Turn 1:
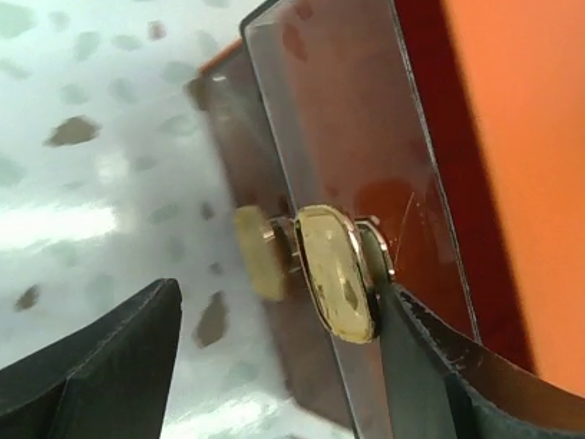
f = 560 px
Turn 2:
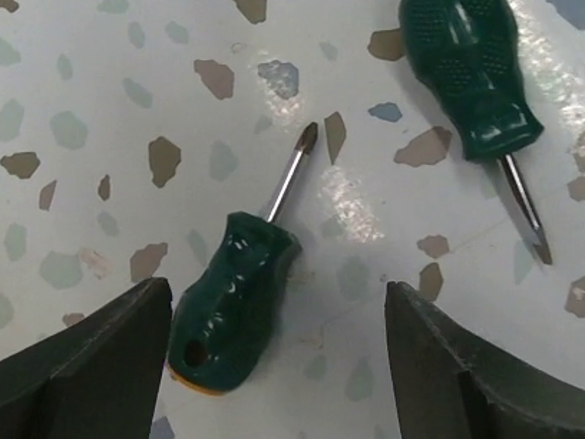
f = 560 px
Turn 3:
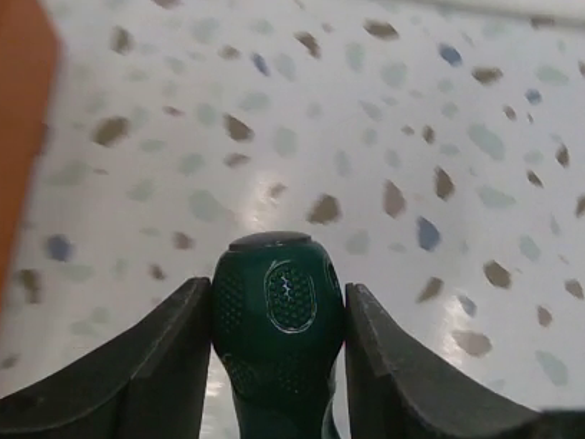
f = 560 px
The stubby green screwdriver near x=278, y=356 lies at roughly 0.129 metres from the camera.
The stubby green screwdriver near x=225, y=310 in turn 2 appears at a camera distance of 0.181 metres.
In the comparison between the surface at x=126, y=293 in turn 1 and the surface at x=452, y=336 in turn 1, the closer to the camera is the surface at x=452, y=336 in turn 1.
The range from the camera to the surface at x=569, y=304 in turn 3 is 0.290 metres.
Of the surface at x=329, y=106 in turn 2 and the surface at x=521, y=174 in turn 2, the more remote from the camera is the surface at x=329, y=106 in turn 2.
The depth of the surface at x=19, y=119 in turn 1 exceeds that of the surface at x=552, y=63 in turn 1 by 0.066 metres.
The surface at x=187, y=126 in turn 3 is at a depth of 0.317 metres.
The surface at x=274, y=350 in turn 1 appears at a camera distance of 0.269 metres.
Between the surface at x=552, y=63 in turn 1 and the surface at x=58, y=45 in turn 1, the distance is 0.185 metres.
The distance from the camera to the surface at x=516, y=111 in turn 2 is 0.162 metres.
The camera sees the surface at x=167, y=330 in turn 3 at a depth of 0.106 metres.
